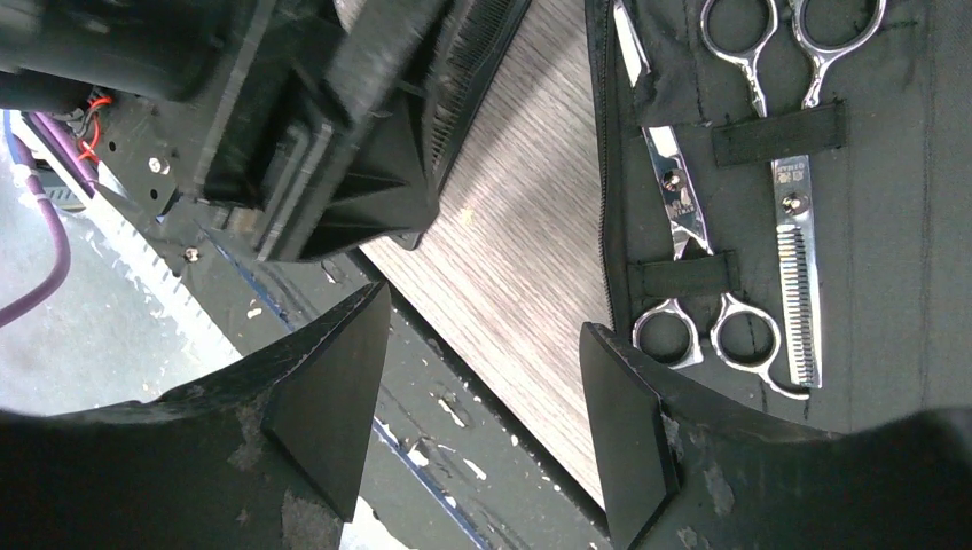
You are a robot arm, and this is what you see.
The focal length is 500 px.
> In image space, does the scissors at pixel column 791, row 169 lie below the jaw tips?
No.
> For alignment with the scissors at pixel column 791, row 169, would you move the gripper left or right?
Going by the photo, right.
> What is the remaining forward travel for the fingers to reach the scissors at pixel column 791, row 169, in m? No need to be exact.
0.06 meters from the fingertips.
